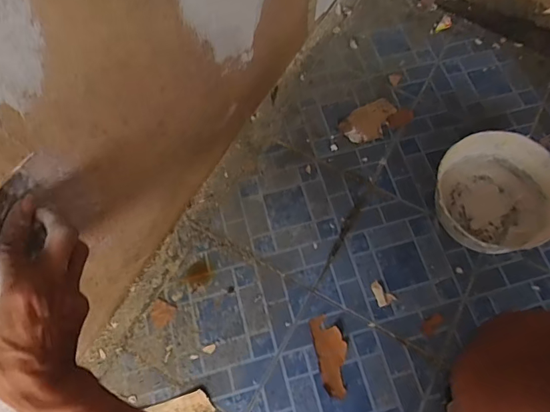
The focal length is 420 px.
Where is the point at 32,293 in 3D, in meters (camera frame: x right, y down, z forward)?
(-0.182, 0.066, 0.322)

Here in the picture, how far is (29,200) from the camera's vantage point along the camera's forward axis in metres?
0.370

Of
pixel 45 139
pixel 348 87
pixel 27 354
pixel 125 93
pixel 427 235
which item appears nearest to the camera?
pixel 27 354

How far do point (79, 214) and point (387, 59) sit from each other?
60.7 cm

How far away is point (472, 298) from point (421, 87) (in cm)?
38.8

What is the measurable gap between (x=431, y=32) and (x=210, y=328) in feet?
2.258

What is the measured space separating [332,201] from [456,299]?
23.7cm

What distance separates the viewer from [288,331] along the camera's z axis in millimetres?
597

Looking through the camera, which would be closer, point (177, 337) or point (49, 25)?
point (49, 25)

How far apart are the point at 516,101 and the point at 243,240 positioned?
0.554 meters

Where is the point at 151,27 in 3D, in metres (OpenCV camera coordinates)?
(-0.122, -0.178, 0.419)

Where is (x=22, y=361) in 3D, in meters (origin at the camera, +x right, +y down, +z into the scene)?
(-0.185, 0.114, 0.313)

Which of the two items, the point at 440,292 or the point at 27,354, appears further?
the point at 440,292

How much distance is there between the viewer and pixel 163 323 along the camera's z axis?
61.0 cm

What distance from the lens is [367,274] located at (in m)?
0.625

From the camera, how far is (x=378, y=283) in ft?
2.015

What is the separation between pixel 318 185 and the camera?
0.687 metres

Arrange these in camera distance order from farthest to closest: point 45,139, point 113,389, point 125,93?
point 113,389
point 125,93
point 45,139

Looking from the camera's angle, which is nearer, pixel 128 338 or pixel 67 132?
pixel 67 132

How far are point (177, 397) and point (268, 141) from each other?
16.58 inches

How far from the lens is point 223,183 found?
0.693 m

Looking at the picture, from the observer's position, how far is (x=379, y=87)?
0.768m

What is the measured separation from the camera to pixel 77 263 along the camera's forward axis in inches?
14.62
